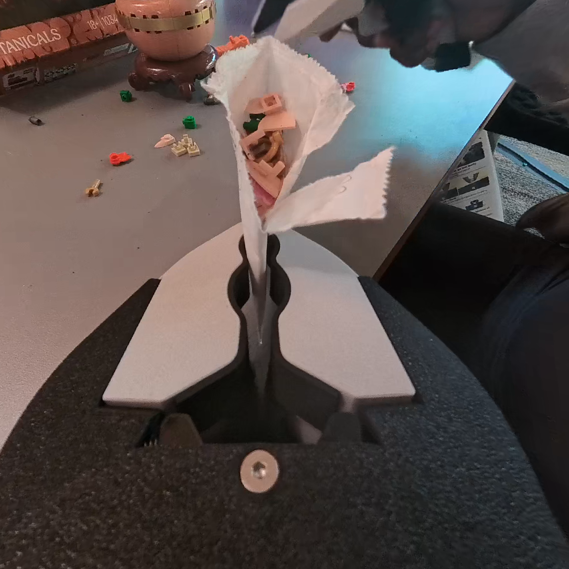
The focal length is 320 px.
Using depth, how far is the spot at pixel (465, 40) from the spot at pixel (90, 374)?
~29.6 cm
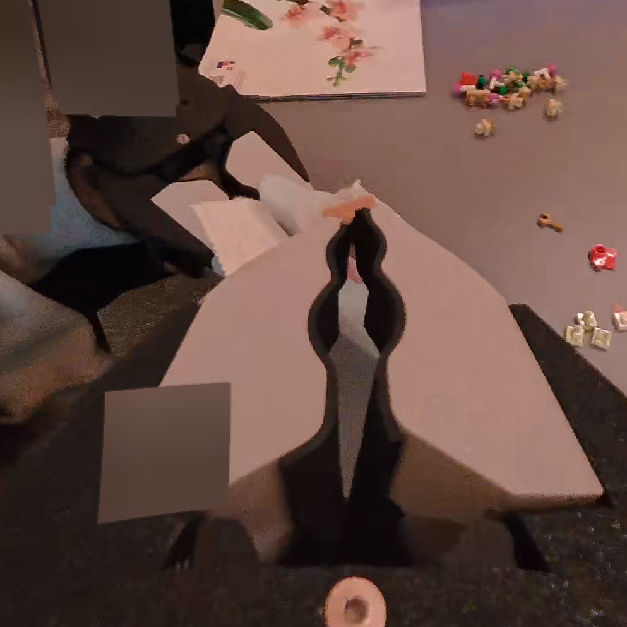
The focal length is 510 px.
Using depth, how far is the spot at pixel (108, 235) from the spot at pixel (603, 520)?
~30.7 cm
